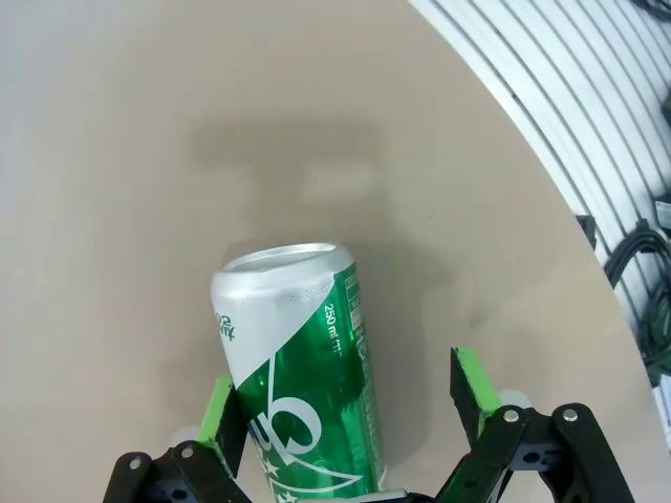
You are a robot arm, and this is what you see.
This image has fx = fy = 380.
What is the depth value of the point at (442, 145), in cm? Roughly 14.2 cm.
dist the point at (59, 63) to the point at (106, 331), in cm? 11.7 cm or so.
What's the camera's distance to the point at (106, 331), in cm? Close to 13.9 cm.
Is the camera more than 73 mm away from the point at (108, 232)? yes
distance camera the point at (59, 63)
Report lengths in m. It's 0.116 m away.
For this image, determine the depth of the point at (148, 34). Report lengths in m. Roughly 0.120 m.
